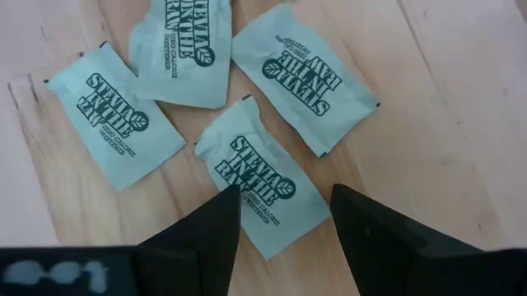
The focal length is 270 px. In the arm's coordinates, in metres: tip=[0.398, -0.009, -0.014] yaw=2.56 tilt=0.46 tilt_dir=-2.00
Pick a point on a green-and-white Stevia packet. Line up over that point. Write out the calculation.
Green-and-white Stevia packet: pixel (284, 57)
Going straight down, the gripper lands at: (290, 196)
Error right in the picture: about -0.002 m
Error up in the picture: about 0.057 m
Picture right, in the arm's axes = (cos(yaw), sin(yaw)) = (cos(2.56), sin(2.56)) = (-0.836, 0.549)
Picture up, in the arm's axes = (-sin(yaw), cos(yaw)) = (-0.549, -0.836)
Move = error right * picture right + error up * picture up = -0.002 * (-0.836, 0.549) + 0.057 * (-0.549, -0.836) = (-0.030, -0.049) m
Target = tip + move = (0.398, -0.009) + (-0.030, -0.049) = (0.368, -0.058) m
Distance to move = sqrt((-0.030)^2 + (-0.049)^2) = 0.057 m
Lined up before the move (within 0.02 m)? 0.057 >= 0.02, so no
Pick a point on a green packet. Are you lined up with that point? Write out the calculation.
Green packet: pixel (130, 138)
Going straight down, the gripper lands at: (290, 196)
Error right in the picture: about -0.069 m
Error up in the picture: about 0.024 m
Picture right, in the arm's axes = (cos(yaw), sin(yaw)) = (cos(2.56), sin(2.56)) = (-0.836, 0.549)
Picture up, in the arm's axes = (-sin(yaw), cos(yaw)) = (-0.549, -0.836)
Move = error right * picture right + error up * picture up = -0.069 * (-0.836, 0.549) + 0.024 * (-0.549, -0.836) = (0.045, -0.058) m
Target = tip + move = (0.398, -0.009) + (0.045, -0.058) = (0.443, -0.067) m
Distance to move = sqrt(0.045^2 + (-0.058)^2) = 0.073 m
Lined up (within 0.02 m)? 0.073 >= 0.02, so no
